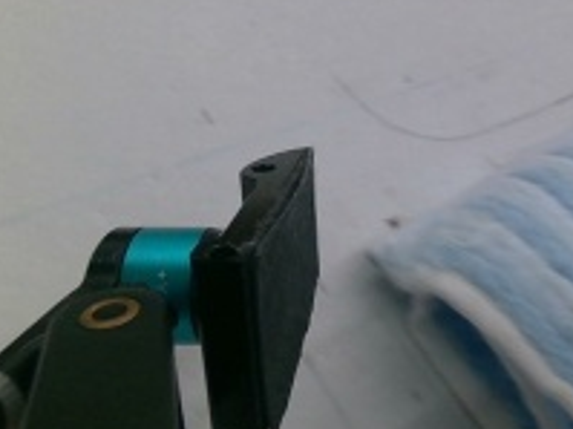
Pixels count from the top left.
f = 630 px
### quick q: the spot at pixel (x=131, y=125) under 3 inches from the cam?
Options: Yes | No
No

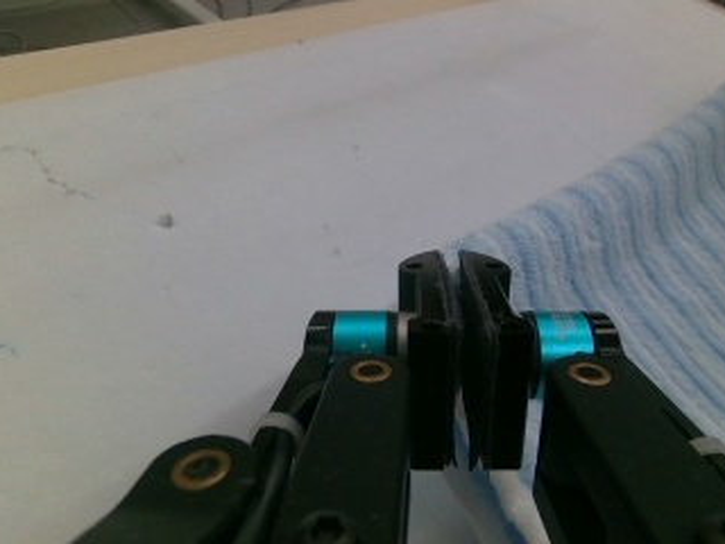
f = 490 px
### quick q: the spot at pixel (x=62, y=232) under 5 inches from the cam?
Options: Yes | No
No

